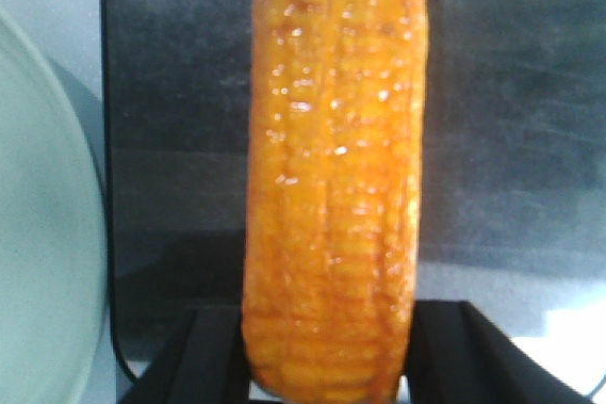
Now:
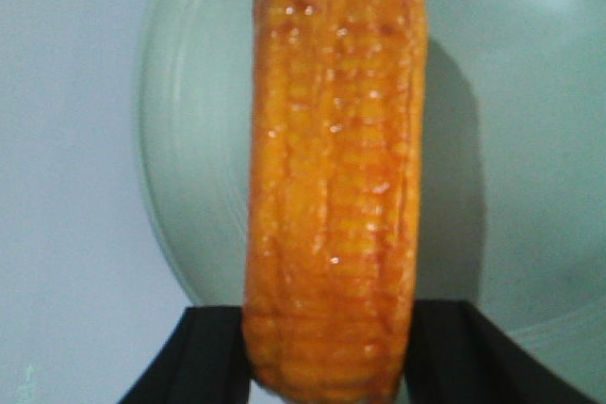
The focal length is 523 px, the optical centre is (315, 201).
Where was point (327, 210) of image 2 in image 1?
moved
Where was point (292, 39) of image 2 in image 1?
moved
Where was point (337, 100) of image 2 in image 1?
moved
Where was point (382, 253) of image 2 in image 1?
moved
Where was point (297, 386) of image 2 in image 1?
moved
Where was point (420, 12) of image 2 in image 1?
moved
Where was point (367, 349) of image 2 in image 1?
moved
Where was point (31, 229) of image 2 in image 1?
out of view
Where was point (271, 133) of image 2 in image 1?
moved
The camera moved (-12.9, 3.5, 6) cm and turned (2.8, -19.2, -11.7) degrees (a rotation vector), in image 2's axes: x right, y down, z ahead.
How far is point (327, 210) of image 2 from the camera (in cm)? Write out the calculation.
Same point in image 1: it moved, so can't triangulate
Depth ~ 9.4 cm
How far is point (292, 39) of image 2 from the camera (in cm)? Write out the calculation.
Same point in image 1: it moved, so can't triangulate
Depth ~ 9.5 cm
